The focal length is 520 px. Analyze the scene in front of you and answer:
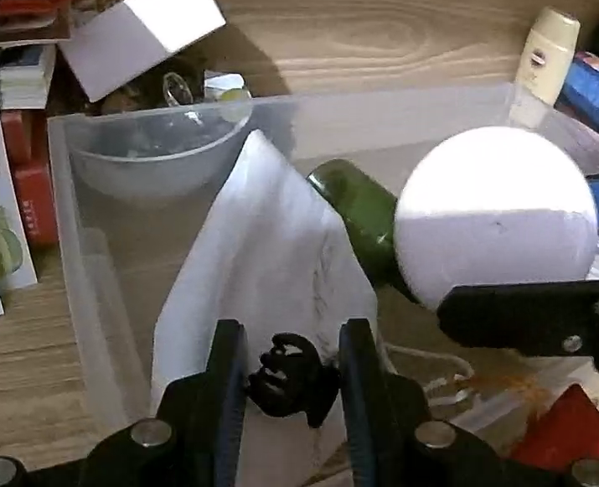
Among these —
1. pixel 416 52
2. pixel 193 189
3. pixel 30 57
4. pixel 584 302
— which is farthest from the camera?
pixel 416 52

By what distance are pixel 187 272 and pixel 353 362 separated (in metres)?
0.05

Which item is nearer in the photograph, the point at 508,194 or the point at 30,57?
the point at 508,194

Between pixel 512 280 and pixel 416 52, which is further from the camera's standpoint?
pixel 416 52

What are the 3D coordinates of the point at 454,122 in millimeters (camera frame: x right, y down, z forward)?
(87, -67, 274)

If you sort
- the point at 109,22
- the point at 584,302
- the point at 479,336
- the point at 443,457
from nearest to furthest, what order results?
the point at 443,457 < the point at 584,302 < the point at 479,336 < the point at 109,22

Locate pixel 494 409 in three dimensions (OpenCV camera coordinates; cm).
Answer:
(4.8, 4.2, 11.7)

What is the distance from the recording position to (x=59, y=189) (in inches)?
5.92

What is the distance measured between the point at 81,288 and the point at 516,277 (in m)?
0.12

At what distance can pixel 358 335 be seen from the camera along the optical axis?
0.374 feet

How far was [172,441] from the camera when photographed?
78mm

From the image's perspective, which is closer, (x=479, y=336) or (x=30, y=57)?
(x=479, y=336)

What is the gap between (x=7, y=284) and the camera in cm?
20.9

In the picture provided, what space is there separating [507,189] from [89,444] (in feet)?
0.54

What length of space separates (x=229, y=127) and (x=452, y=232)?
0.381 feet

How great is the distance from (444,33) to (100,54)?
267mm

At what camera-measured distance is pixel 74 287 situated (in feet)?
0.40

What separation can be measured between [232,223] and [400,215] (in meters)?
0.05

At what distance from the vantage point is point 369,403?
91 mm

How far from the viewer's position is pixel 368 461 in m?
0.08

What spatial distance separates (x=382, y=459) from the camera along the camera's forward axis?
0.08 metres

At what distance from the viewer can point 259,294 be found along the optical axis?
143mm

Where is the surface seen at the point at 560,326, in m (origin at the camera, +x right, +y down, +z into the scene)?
(0.064, 0.021, 0.114)
